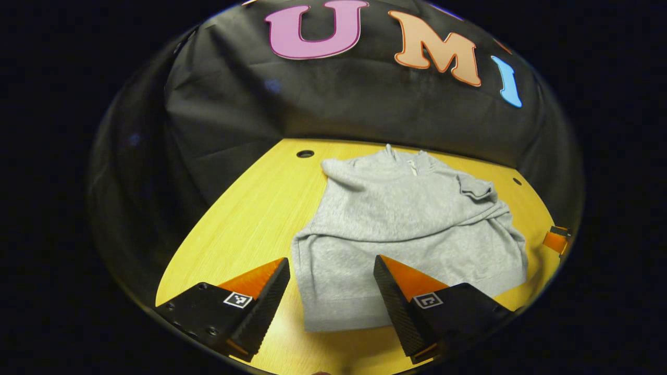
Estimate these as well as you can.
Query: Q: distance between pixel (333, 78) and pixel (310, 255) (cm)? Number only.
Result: 48.7
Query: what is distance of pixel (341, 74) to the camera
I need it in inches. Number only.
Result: 14.2
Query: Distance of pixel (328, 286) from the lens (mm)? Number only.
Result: 166
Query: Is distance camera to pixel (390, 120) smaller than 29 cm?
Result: no
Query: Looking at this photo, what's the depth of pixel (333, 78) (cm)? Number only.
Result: 37.3
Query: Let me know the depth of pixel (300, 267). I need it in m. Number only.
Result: 0.187
